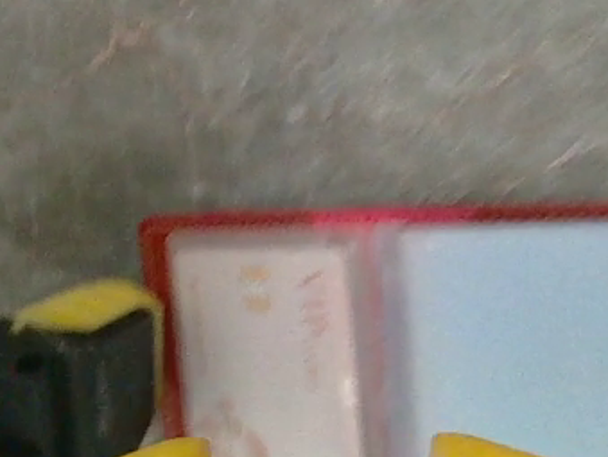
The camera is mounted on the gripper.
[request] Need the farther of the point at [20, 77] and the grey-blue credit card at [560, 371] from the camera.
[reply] The point at [20, 77]
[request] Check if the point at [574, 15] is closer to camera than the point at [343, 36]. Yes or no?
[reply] Yes
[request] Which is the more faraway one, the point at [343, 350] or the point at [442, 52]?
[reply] The point at [343, 350]
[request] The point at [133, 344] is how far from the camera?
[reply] 0.180 m
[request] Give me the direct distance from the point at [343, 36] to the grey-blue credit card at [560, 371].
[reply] 0.092 m
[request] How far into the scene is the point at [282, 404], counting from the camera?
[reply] 0.195 m
